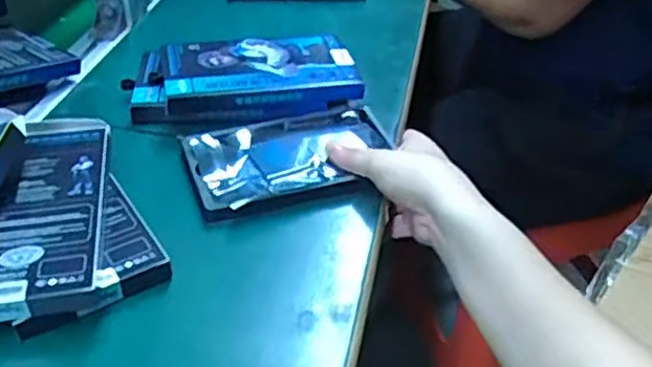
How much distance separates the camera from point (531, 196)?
860 mm

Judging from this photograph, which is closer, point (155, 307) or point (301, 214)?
point (155, 307)

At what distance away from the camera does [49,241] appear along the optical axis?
40.9 centimetres

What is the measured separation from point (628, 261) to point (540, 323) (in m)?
0.173

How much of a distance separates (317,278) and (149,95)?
0.240 m

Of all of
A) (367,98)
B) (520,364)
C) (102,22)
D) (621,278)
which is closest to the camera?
(520,364)

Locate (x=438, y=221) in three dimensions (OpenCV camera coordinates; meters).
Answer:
(0.077, 0.026, 0.459)

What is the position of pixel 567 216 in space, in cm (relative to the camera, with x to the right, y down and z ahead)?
(31.2, 4.3, 87.1)

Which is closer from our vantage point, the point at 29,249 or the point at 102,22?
the point at 29,249

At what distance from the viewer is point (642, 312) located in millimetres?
535

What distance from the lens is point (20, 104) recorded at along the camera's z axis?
1.969 ft

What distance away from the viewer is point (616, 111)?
80.3 cm

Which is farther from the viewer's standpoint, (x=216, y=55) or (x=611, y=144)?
(x=611, y=144)

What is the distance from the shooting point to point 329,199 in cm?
50.3

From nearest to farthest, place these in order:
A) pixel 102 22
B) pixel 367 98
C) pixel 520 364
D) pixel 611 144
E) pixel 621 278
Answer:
pixel 520 364 → pixel 621 278 → pixel 367 98 → pixel 102 22 → pixel 611 144

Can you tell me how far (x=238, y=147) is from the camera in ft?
1.758

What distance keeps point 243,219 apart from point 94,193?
10.0 centimetres

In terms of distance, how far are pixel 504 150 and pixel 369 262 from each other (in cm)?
41.1

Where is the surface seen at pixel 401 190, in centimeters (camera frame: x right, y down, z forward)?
(5.4, 0.5, 47.5)

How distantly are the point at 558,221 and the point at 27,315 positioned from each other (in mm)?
691

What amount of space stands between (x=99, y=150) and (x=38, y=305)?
5.40 inches

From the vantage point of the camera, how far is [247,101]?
0.559m

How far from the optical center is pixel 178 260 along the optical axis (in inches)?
17.11
